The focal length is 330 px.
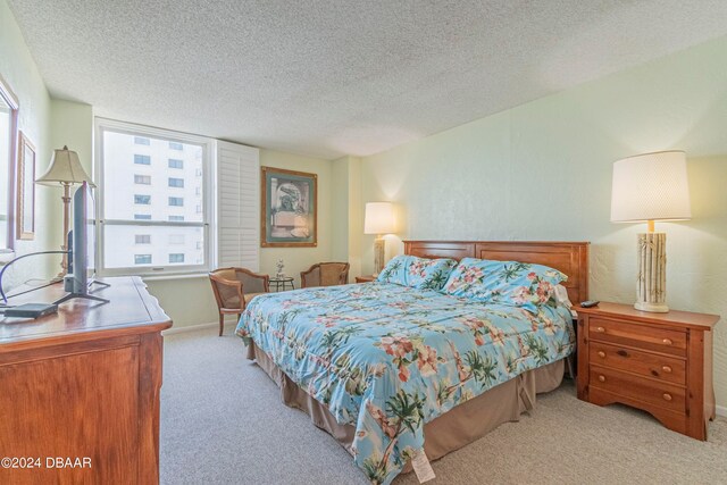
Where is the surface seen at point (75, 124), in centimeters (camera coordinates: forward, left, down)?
(332, 285, -117)

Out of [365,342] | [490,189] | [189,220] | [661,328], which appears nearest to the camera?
[365,342]

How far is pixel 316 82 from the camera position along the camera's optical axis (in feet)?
9.23

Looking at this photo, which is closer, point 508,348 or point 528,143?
point 508,348

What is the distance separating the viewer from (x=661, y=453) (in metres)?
1.83

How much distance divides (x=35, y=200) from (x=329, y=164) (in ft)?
12.4

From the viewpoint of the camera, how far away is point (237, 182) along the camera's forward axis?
4609mm

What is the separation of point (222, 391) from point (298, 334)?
1.00 metres

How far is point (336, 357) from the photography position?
5.95ft

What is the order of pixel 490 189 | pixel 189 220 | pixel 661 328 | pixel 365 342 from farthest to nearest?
pixel 189 220
pixel 490 189
pixel 661 328
pixel 365 342

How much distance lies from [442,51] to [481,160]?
1.57m

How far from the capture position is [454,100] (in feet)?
10.4

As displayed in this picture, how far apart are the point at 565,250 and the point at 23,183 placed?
3.96m

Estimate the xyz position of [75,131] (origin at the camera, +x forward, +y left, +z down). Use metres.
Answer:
(3.31, 2.85, -1.10)

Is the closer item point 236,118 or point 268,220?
point 236,118

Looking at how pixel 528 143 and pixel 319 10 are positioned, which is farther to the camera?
pixel 528 143

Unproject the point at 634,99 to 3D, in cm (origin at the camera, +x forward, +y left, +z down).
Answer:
(260, -211, -111)

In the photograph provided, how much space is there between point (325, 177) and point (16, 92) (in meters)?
3.81

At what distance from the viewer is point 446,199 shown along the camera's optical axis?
402 cm

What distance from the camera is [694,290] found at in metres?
2.32

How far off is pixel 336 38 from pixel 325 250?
373 centimetres

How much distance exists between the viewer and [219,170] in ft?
14.6

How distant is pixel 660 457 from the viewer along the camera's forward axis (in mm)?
1805
